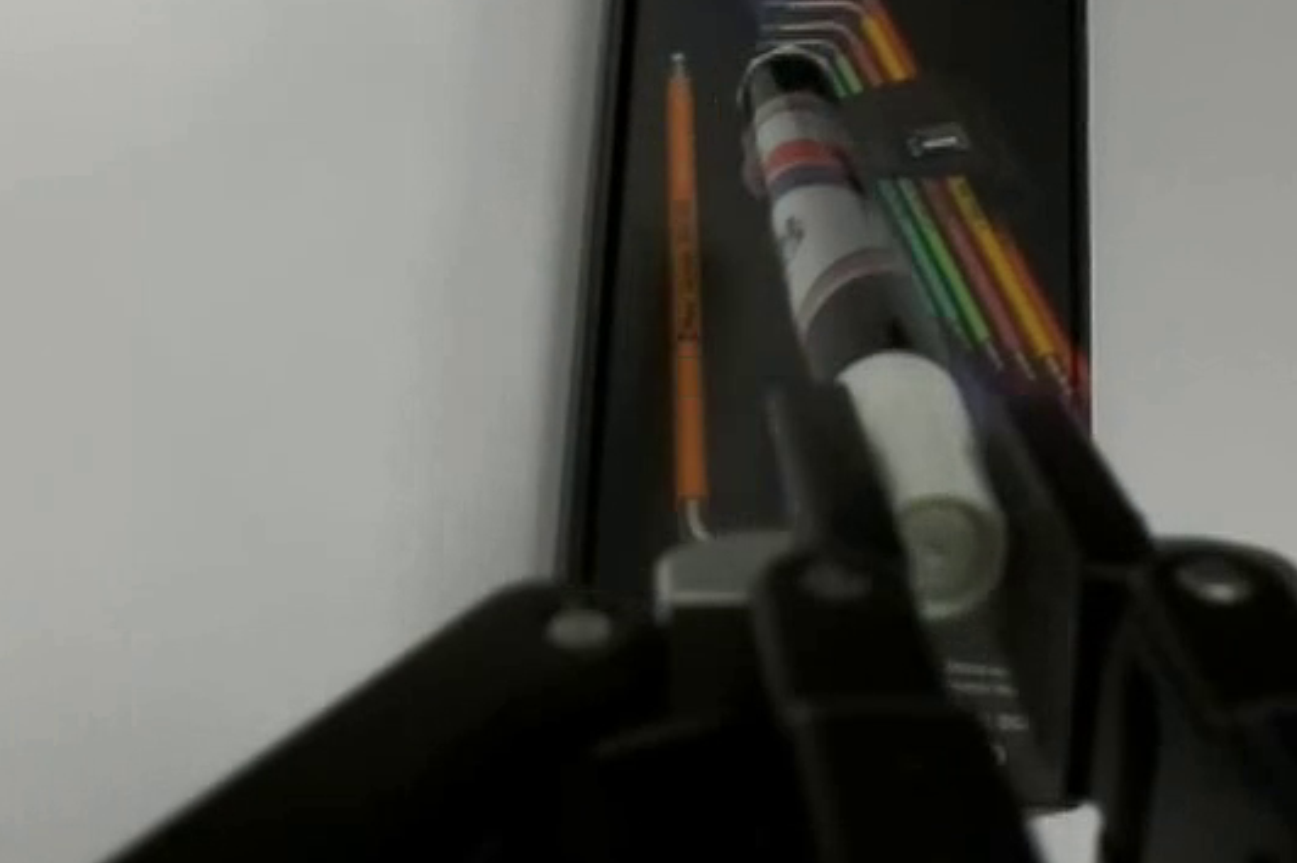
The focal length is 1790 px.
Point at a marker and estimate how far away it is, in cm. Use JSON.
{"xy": [864, 342], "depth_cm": 19.0}
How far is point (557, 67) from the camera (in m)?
0.379
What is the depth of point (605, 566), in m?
0.315
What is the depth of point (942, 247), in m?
0.343
